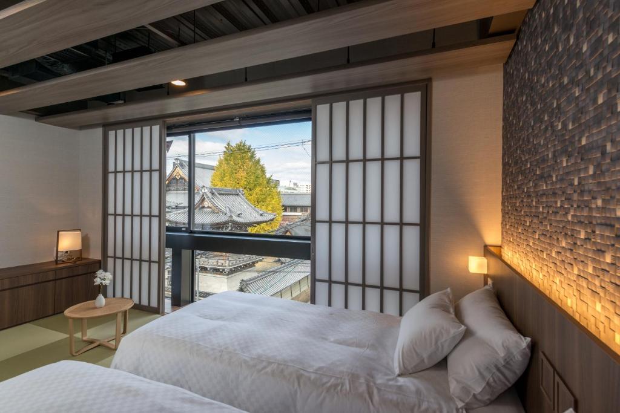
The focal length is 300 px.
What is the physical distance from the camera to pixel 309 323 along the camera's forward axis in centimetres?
206

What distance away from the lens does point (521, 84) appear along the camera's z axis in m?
1.86

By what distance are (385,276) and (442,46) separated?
6.40 ft

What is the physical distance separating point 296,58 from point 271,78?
1.81 feet

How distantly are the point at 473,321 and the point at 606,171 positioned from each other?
94 centimetres

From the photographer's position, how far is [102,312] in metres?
2.79

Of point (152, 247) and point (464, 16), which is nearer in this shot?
point (464, 16)

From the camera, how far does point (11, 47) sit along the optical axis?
6.91 feet

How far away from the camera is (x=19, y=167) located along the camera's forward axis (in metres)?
3.85

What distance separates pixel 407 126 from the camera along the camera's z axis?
2781 millimetres

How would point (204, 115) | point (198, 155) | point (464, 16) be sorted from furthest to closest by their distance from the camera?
point (198, 155)
point (204, 115)
point (464, 16)

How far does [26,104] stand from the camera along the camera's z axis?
10.8 feet

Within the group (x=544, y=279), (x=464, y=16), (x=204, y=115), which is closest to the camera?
(x=544, y=279)

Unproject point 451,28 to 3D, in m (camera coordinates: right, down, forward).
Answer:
(1.20, -1.50, 2.54)

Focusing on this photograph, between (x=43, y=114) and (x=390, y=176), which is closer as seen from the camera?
(x=390, y=176)

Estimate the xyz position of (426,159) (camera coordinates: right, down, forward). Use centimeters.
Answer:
(105, -42, 270)

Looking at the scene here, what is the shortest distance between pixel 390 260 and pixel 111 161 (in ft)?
13.4

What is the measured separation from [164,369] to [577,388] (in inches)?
72.4

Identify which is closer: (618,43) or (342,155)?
(618,43)

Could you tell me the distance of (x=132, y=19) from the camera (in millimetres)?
1765

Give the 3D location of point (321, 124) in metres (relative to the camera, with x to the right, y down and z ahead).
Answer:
(0.11, -0.84, 3.07)

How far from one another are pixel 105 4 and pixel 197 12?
100 cm

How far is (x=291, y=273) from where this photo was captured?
4.43m
